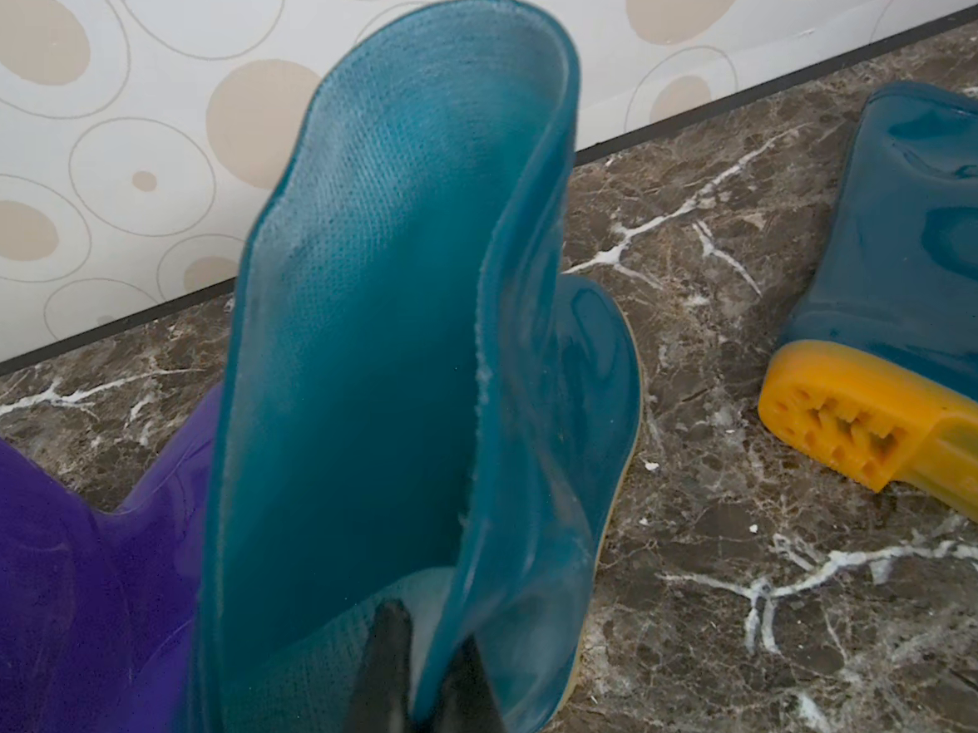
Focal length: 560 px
How far must I push the gripper forward so the fingertips line up with the teal rubber boot at (969, 371)? -> 16 cm.
Figure out whether the teal rubber boot at (969, 371) lies left or right of the hand. -> Right.
